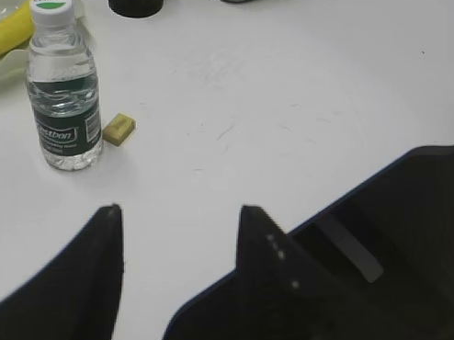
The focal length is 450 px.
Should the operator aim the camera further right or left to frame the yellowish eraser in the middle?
left

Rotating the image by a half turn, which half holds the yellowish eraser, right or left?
right

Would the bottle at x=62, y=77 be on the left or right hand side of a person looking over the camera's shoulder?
left

